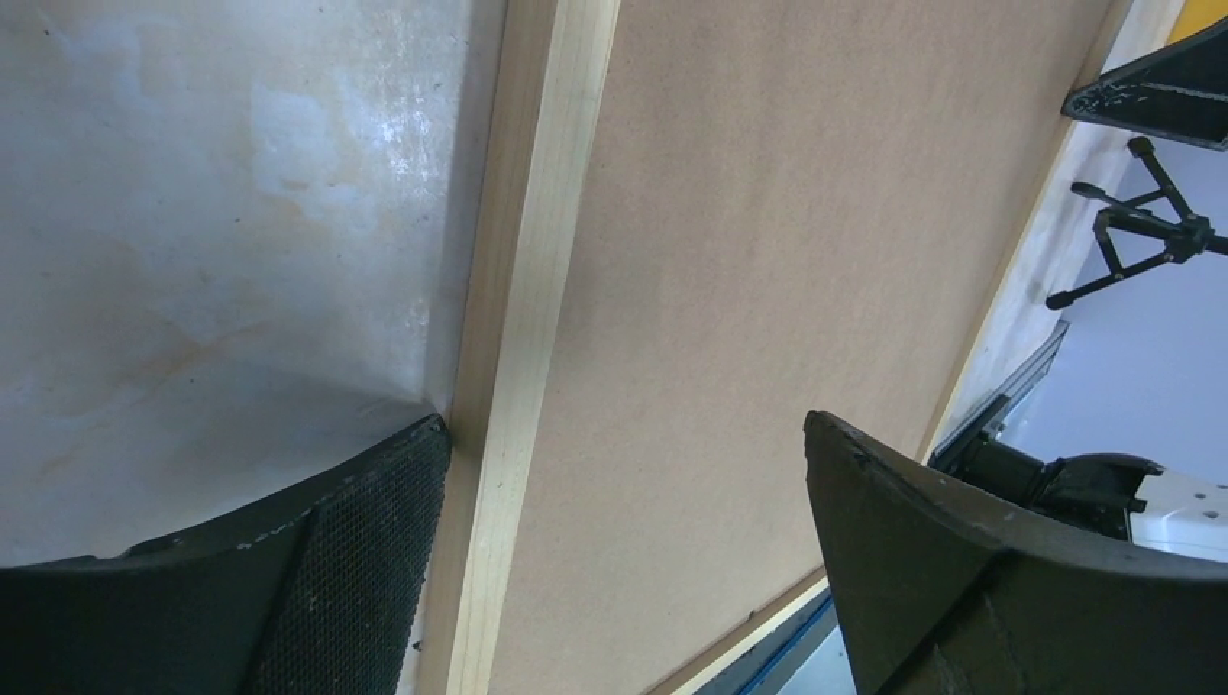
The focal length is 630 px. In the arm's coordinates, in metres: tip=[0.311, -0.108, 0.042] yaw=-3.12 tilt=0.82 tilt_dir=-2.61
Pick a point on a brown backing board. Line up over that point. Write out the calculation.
Brown backing board: at (824, 131)
Going straight down, the gripper lands at: (557, 386)
Error right in the picture ≈ 0.114 m
Error up in the picture ≈ 0.052 m
Picture right, in the arm's axes = (cos(yaw), sin(yaw)) = (cos(-3.12), sin(-3.12)) = (-1.000, -0.022)
Picture up, in the arm's axes = (-sin(yaw), cos(yaw)) = (0.022, -1.000)
Move = error right × picture right + error up × picture up = 0.114 × (-1.000, -0.022) + 0.052 × (0.022, -1.000) = (-0.113, -0.055) m
Goal = tip + move = (0.311, -0.108) + (-0.113, -0.055) = (0.198, -0.163) m
Length of the move = √((-0.113)² + (-0.055)²) = 0.126 m
Lined up before the move (within 0.02 m)? 0.126 ≥ 0.02, so no
